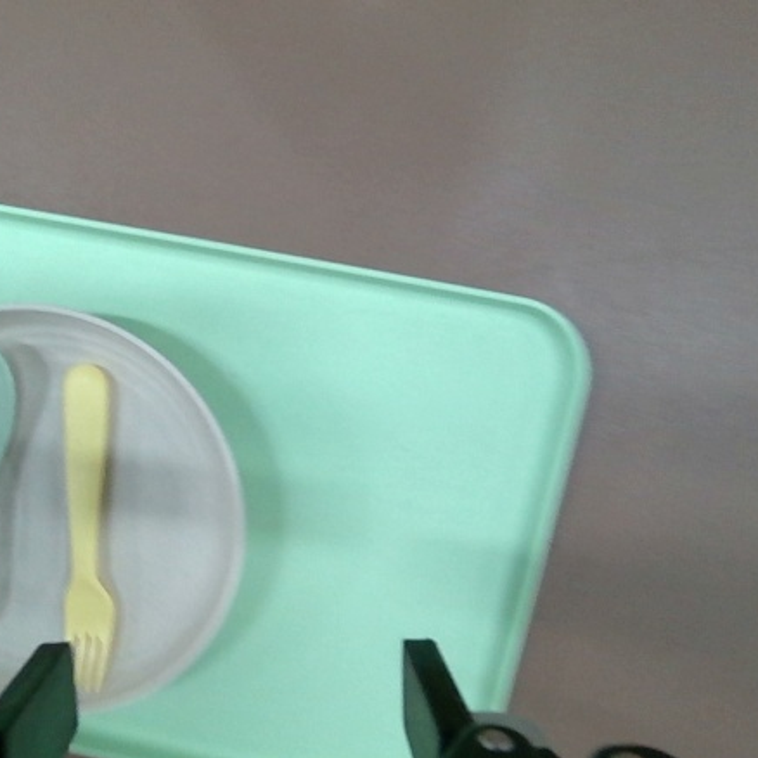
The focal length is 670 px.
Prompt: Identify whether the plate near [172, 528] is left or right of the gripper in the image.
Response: Left.

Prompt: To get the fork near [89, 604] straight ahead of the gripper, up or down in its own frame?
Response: Down.

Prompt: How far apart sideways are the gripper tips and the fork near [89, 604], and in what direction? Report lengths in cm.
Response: Left by 8.4 centimeters.

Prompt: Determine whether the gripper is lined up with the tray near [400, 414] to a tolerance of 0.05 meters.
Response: No.

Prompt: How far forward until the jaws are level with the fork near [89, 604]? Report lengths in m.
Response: About 0.164 meters.

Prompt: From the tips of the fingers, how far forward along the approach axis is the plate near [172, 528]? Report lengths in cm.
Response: About 16.3 centimeters.

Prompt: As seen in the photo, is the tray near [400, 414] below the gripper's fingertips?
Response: No.

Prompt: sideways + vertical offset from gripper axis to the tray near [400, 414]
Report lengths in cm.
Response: Right by 6.7 centimeters, up by 4.4 centimeters.

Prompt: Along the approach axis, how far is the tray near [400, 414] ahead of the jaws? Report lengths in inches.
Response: About 6.1 inches.

